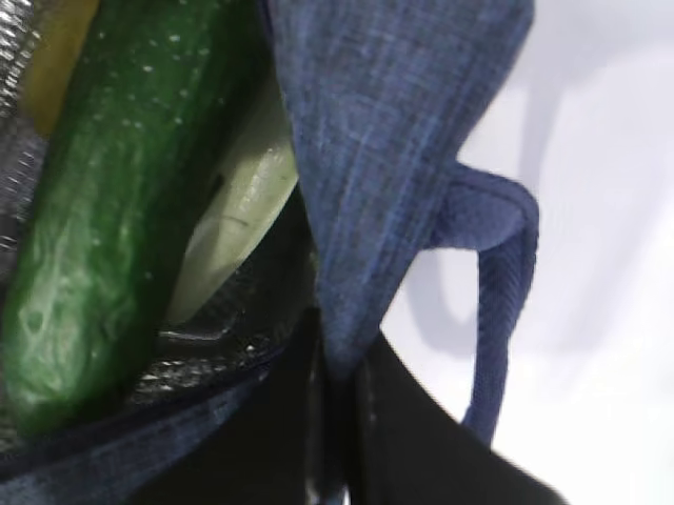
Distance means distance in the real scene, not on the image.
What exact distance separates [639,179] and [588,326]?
51 millimetres

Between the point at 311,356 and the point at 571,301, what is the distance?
11.8cm

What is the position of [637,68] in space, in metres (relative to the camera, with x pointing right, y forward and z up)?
(0.096, 0.168, 0.053)

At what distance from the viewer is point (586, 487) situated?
17.7 centimetres

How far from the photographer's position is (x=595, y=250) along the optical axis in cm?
17.4

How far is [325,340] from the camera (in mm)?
97

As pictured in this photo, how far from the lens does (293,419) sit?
74 mm

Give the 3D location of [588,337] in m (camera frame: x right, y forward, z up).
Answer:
(0.084, 0.175, -0.035)

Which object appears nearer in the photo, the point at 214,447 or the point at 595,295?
the point at 214,447

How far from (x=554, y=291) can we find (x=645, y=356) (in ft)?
0.109

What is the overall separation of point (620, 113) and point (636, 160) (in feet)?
0.054

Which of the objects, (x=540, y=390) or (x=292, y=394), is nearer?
(x=292, y=394)

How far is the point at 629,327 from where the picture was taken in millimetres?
170

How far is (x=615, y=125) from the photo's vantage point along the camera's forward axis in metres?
0.171

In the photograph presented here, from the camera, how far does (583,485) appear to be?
17.8 cm

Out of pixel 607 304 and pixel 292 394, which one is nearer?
pixel 292 394

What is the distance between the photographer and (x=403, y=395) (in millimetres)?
81

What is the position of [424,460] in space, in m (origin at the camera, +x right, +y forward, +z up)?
(0.011, 0.064, -0.028)

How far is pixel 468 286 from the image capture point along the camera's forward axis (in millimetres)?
192

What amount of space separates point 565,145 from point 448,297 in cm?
6.7

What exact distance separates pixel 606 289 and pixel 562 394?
0.039 metres
